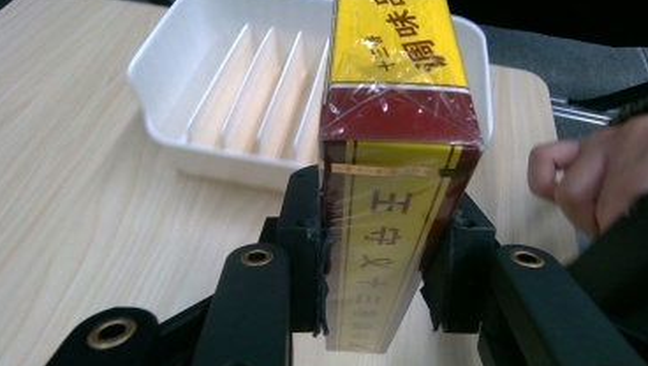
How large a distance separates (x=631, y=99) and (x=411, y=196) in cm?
150.6

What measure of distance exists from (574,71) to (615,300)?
5.219ft

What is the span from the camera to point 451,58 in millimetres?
68

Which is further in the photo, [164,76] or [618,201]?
[164,76]

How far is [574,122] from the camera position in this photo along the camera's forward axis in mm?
1251

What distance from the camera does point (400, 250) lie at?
0.082 meters

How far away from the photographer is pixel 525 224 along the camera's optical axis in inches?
11.77

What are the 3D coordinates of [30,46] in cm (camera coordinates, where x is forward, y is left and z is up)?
(38.8, 29.6, 13.8)

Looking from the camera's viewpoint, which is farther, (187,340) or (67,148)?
(67,148)

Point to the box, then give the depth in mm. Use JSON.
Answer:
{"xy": [397, 138], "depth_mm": 59}

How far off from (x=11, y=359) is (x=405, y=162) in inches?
11.25

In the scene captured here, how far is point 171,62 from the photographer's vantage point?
298 mm

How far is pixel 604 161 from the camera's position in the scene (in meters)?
0.185

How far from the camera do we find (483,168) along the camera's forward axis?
32.7cm

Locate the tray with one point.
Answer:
[226, 94]

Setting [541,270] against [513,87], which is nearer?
[541,270]

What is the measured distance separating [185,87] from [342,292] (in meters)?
0.274

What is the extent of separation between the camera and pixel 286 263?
0.071 metres

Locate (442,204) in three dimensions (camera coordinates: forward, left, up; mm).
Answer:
(70, -22, -4)
